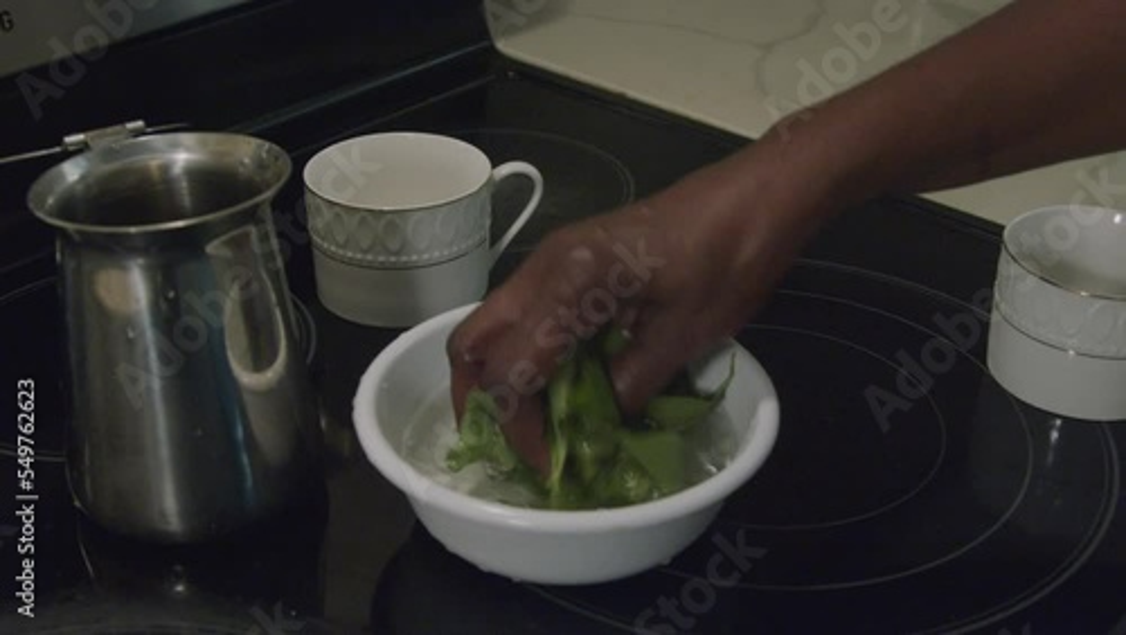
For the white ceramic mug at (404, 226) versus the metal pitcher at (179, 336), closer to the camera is the metal pitcher.
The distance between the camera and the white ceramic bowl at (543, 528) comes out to 74.2 centimeters.
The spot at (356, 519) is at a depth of 82.7 centimeters.
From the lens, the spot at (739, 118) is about 115.1 centimeters away.
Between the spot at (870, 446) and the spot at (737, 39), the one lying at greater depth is the spot at (737, 39).
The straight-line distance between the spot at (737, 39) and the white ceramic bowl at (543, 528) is 58.8 centimeters.
